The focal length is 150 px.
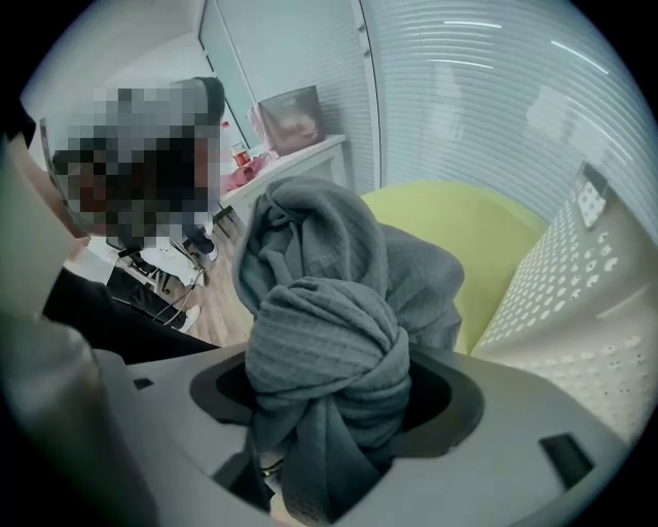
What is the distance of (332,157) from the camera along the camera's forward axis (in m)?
0.64

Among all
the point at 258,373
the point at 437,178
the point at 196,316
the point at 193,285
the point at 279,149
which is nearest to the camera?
the point at 258,373

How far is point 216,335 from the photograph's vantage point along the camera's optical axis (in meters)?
1.10

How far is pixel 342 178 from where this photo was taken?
766mm

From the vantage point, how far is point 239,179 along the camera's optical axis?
46.4cm

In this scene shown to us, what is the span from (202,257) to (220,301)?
86.5 cm

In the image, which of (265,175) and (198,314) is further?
(198,314)

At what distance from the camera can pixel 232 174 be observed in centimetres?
47.5

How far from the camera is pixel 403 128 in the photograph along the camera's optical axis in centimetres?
42.1

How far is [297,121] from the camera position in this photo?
506mm

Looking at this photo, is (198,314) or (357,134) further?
(198,314)

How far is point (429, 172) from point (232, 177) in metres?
0.72

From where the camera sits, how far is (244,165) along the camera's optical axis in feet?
1.70

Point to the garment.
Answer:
[329, 349]

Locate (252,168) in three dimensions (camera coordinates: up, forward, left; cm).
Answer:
(34.7, 48.7, 28.4)

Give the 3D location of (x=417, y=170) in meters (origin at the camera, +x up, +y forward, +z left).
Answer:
(0.356, 0.503, -0.341)

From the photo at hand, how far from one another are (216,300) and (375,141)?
5.641 ft

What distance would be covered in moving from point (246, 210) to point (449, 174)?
73.6 cm
